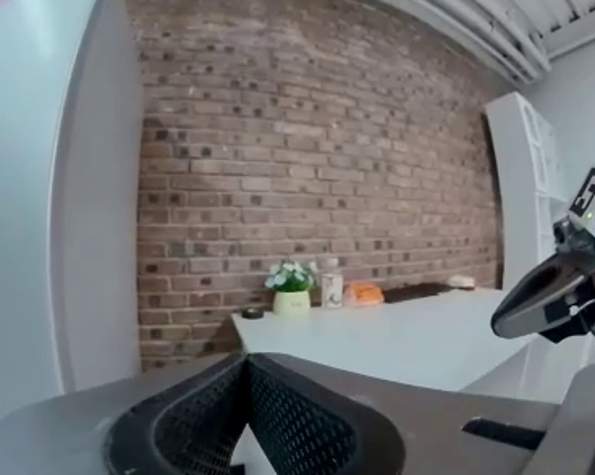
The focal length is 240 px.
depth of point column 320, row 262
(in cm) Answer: 96.8 cm.
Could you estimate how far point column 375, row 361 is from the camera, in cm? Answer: 50.5 cm.
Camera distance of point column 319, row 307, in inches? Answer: 35.9 in.
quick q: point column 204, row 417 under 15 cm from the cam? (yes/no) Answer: Yes.
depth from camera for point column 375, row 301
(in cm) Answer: 93.4 cm.
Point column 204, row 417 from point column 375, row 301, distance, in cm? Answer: 94.4 cm.
